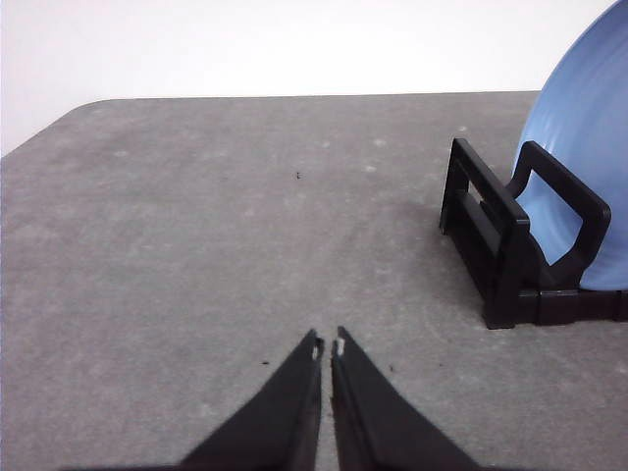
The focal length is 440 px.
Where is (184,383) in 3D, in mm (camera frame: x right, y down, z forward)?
(-79, 83, 251)

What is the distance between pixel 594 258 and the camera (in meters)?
0.265

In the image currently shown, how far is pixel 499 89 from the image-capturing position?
68.7cm

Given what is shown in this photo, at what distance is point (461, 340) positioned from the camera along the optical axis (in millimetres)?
274

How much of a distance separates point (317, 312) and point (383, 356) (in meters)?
0.055

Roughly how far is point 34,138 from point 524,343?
0.619 meters

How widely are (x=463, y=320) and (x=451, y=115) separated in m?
0.402

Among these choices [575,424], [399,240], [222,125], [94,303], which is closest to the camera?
[575,424]

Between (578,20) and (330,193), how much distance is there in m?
0.485

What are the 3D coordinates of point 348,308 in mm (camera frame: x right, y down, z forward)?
(15, 50, 299)

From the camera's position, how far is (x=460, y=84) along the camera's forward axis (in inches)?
26.95

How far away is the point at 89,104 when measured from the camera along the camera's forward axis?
702 millimetres

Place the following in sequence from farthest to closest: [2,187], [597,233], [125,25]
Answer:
[125,25]
[2,187]
[597,233]

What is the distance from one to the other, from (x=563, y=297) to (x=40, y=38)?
75.7cm

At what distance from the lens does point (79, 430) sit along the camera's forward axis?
0.228 meters

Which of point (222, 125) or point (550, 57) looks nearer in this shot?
point (222, 125)

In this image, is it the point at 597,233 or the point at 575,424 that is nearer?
the point at 575,424

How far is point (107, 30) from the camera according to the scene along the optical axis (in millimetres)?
652

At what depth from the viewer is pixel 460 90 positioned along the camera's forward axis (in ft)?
2.261

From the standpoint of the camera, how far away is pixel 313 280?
32.4 cm

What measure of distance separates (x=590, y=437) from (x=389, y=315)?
0.407 ft

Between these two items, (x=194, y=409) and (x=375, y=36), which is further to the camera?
(x=375, y=36)

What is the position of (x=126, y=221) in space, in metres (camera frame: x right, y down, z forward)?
(-0.179, -0.012, 0.399)
